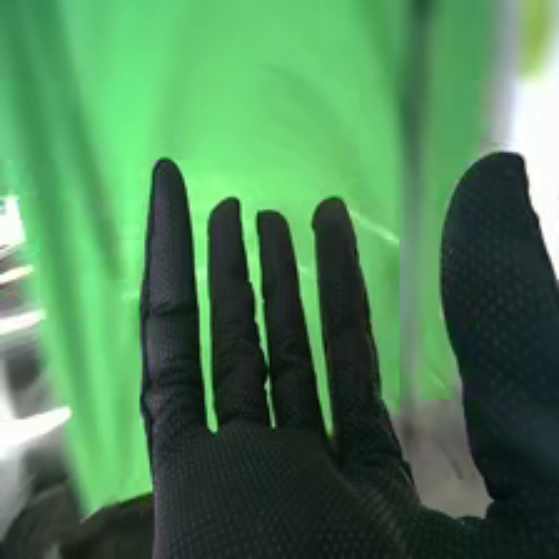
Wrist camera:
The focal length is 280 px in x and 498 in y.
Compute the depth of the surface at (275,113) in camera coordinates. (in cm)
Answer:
107.4
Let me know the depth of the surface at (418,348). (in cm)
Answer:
129.7
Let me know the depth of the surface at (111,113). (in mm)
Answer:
1009
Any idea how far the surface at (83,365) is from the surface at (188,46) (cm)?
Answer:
80.5
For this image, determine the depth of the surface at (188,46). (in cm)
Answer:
100.6
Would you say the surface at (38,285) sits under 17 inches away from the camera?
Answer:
No.
